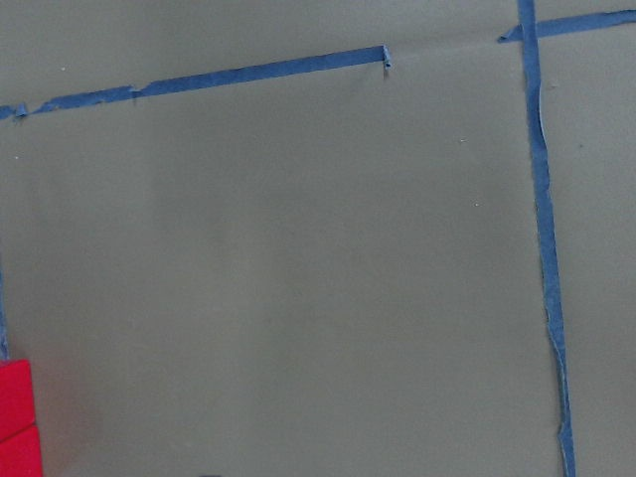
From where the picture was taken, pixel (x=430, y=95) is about 12 inches away.
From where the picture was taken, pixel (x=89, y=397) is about 13 inches away.
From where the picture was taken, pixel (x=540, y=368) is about 12 inches away.
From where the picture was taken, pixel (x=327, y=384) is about 12 inches away.
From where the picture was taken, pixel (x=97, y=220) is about 13 inches away.
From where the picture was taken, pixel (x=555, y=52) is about 11 inches away.
